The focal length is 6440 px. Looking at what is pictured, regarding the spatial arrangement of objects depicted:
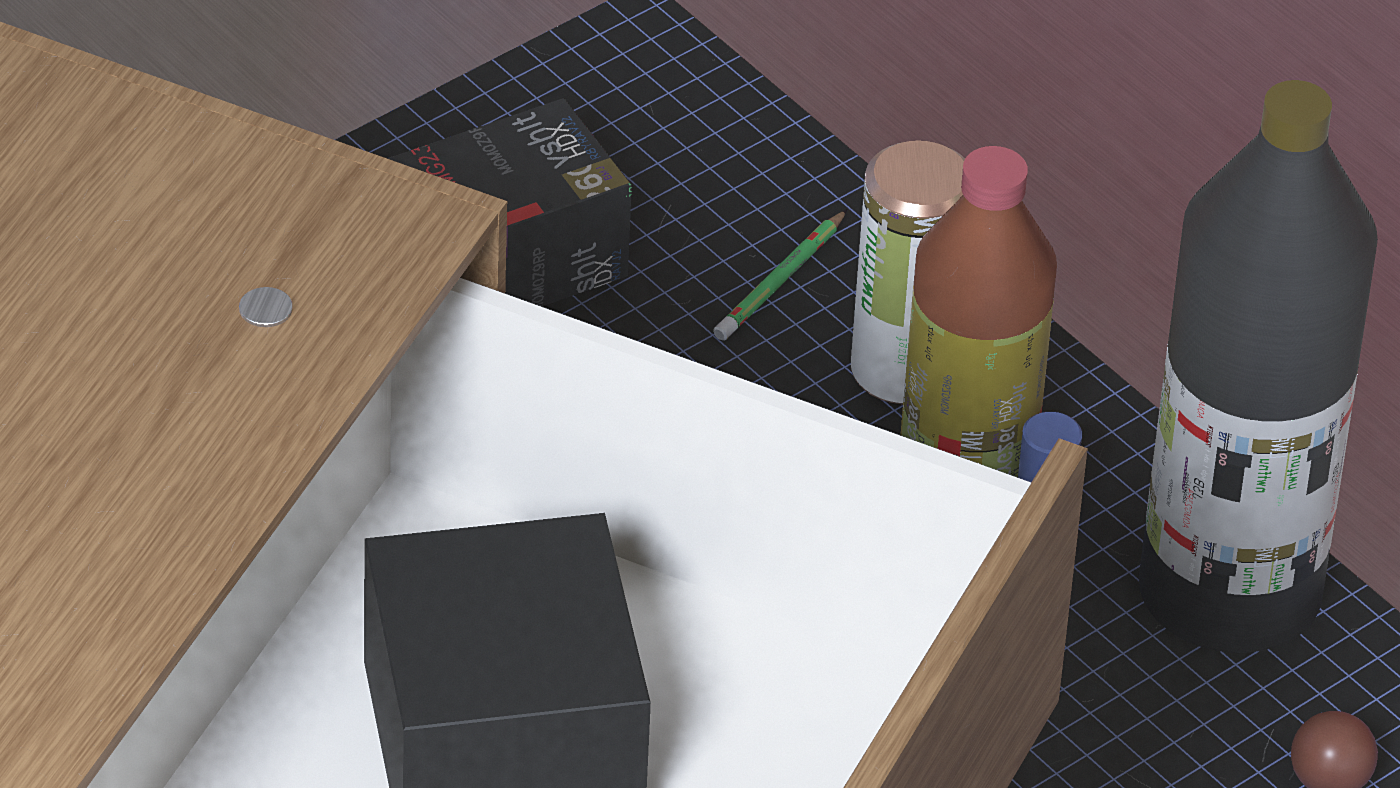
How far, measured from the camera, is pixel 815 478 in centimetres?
253.4

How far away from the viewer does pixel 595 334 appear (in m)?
2.542

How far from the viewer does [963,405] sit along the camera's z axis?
304.4 centimetres

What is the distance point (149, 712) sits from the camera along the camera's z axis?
8.127 feet

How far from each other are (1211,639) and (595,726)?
632 millimetres

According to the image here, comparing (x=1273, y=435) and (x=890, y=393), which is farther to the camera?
(x=890, y=393)

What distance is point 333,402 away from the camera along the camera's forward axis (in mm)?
2458

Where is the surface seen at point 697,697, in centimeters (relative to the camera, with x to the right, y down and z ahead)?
(-0.1, 12.1, 256.4)

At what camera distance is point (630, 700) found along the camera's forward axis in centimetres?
246.2

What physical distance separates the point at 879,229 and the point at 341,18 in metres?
1.617

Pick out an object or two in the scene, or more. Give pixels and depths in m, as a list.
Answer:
- bottle [1258,386]: 2.913 m
- coin [265,307]: 2.490 m

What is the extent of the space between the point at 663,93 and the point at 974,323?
0.350 m

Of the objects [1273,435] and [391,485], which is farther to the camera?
[1273,435]

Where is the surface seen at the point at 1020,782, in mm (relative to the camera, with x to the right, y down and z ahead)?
(148, 179, 2974)

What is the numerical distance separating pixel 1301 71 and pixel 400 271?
2.202m

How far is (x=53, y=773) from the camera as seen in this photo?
2319mm

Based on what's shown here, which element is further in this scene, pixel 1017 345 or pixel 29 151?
pixel 1017 345

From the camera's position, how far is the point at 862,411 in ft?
10.307
